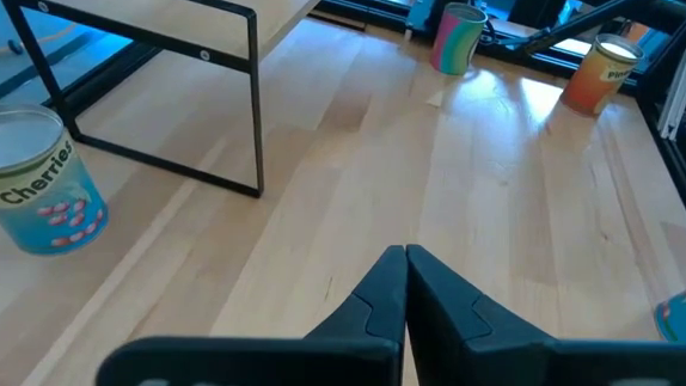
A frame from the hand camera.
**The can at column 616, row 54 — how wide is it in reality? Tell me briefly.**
About 0.064 meters, judging by the image.

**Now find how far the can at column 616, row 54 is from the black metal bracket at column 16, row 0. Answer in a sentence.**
That's roughly 0.667 meters.

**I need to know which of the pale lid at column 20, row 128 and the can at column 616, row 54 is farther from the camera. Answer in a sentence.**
It would be the can.

